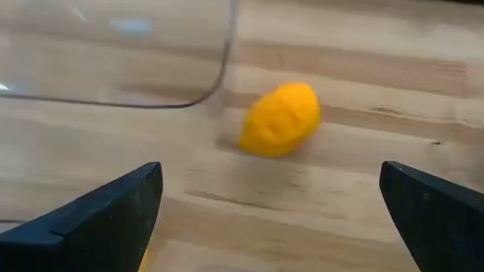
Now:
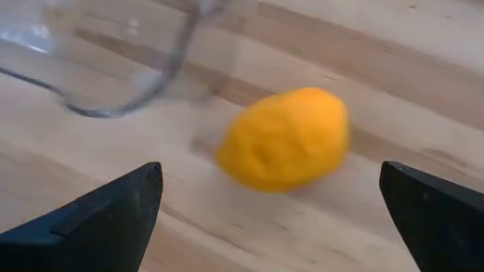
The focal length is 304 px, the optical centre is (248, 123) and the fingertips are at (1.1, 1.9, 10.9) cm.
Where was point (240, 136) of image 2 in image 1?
[254, 119]
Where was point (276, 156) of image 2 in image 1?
[281, 123]
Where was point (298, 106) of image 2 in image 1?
[286, 92]
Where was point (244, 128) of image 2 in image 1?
[257, 113]
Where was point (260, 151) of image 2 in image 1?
[270, 124]
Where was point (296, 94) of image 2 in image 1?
[283, 87]
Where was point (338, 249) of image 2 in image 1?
[337, 189]
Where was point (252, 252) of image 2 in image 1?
[278, 209]
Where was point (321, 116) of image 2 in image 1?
[302, 94]
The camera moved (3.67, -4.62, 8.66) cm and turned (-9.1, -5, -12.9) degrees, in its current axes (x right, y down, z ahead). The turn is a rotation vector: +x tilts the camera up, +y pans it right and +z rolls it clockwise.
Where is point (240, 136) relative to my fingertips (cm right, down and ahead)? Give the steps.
In image 1: (254, 119)
Lens distortion: small
Corrected for the turn = (254, 119) rotated by (9.1, 5, 12.9) degrees = (287, 75)
Shift in y = 75 - 136 = -61 px
Pixels from centre = 75 - 123 = -48 px
Depth = (focal length · move down - pixels from centre · move ahead) / shift = (304 · (-4.62) - (-48) · 8.66) / (-61) = (-1404.48 - (-415.68)) / (-61) = -988.8 / (-61) = 16.2 cm
Right of the camera = (x - centre x) · depth / focal length = (240 - 248) · 16.2 / 304 = -0.4 cm
Down from the camera = (y - centre y) · depth / focal length = (136 - 123) · 16.2 / 304 = 0.7 cm
Offset = (right, down, depth) - fingertips = (-0.4, 0.7, 16.2) - (1.1, 1.9, 10.9) = (-1.5, -1.2, 5.3) cm
Between the fingers? no
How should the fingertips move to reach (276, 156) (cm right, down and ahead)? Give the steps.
In image 1: (281, 123)
Lens distortion: small
Corrected for the turn = (281, 123) rotated by (9.1, 5, 12.9) degrees = (313, 85)
Shift in y = 85 - 156 = -71 px
Pixels from centre = 85 - 123 = -38 px
Depth = (focal length · move down - pixels from centre · move ahead) / shift = (304 · (-4.62) - (-38) · 8.66) / (-71) = (-1404.48 - (-329.08)) / (-71) = -1075.4 / (-71) = 15.1 cm
Right of the camera = (x - centre x) · depth / focal length = (276 - 248) · 15.1 / 304 = 1.4 cm
Down from the camera = (y - centre y) · depth / focal length = (156 - 123) · 15.1 / 304 = 1.6 cm
Offset = (right, down, depth) - fingertips = (1.4, 1.6, 15.1) - (1.1, 1.9, 10.9) = (0.3, -0.3, 4.2) cm
Between the fingers? no
